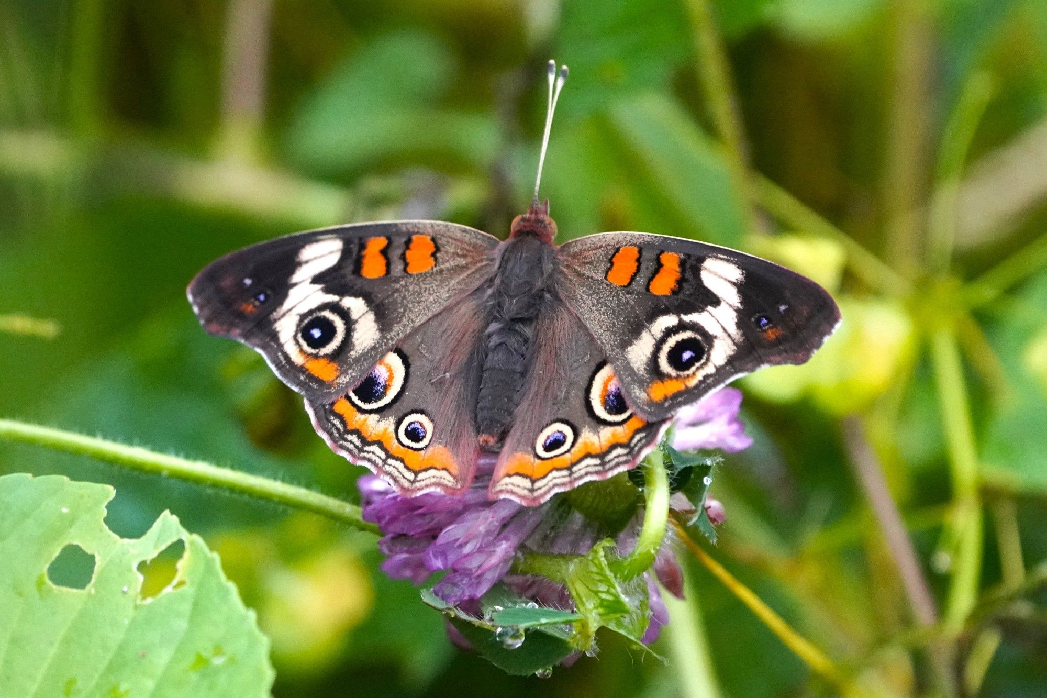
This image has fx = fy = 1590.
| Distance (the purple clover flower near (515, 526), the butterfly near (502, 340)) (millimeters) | 19 |
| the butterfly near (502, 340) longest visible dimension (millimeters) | 51 |
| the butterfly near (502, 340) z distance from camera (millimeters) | 134 |
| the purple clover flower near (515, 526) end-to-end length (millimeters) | 30 |
